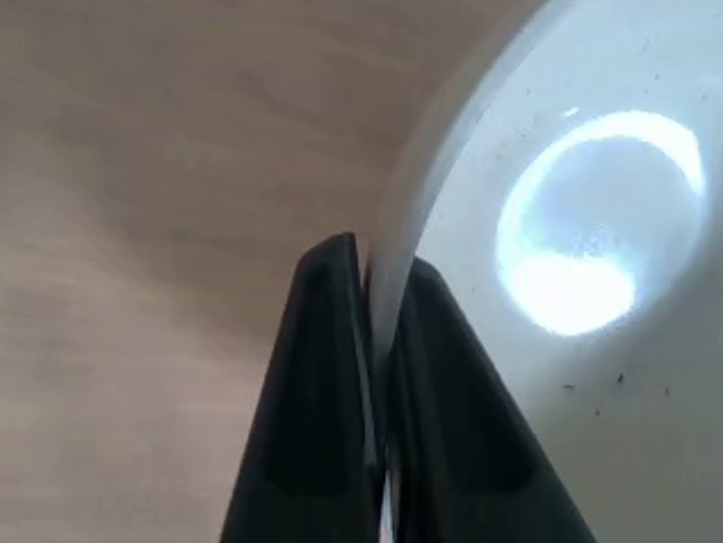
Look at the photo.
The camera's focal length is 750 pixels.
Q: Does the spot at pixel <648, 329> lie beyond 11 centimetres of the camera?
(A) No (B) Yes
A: B
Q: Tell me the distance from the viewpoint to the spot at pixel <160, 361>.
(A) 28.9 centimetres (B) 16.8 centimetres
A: B
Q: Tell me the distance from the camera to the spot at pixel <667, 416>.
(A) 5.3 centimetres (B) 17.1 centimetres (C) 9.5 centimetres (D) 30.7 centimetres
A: B
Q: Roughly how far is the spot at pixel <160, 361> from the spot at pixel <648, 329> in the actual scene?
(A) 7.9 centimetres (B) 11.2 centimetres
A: B
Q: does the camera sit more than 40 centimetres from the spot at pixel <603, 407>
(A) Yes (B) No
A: B
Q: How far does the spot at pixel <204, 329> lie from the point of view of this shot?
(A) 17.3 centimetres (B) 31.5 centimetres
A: A
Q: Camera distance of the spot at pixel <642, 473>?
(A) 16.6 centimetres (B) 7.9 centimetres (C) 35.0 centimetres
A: A
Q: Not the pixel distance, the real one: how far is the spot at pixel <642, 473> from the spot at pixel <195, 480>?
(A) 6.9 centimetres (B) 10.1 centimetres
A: B
